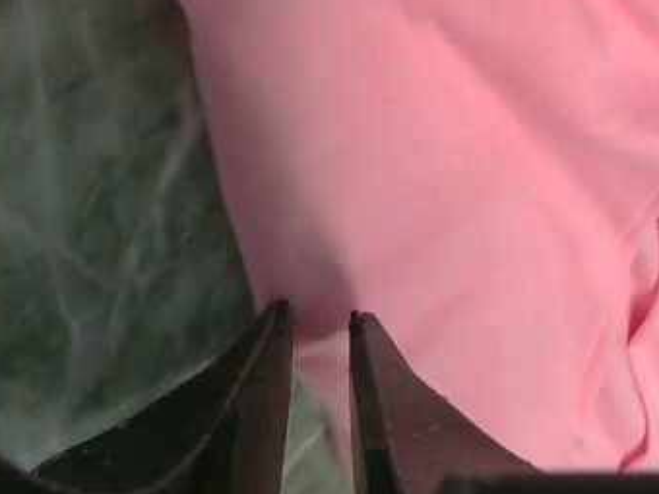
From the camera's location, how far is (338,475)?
196 millimetres

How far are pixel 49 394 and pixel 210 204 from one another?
0.139 ft

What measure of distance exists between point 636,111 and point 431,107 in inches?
2.25

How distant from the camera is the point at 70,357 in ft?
0.424

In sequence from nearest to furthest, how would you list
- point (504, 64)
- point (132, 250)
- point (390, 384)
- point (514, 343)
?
point (390, 384)
point (132, 250)
point (504, 64)
point (514, 343)

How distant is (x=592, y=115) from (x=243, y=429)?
11.4cm

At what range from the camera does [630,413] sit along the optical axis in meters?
0.274

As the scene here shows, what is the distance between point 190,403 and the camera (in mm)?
95

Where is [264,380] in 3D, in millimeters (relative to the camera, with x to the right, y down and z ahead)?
(-9, 19, 110)

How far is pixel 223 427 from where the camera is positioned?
0.088 meters

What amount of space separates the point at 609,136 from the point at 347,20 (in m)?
0.079

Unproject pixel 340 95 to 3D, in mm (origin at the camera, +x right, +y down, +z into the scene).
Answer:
(2, -26, 131)

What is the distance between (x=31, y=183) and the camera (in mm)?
110

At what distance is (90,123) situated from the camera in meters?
0.111

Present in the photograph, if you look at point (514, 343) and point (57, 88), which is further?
point (514, 343)

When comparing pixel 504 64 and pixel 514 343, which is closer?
pixel 504 64

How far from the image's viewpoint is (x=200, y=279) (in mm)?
138

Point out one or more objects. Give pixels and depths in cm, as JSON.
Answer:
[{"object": "shirt", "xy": [506, 59], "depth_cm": 14.8}]
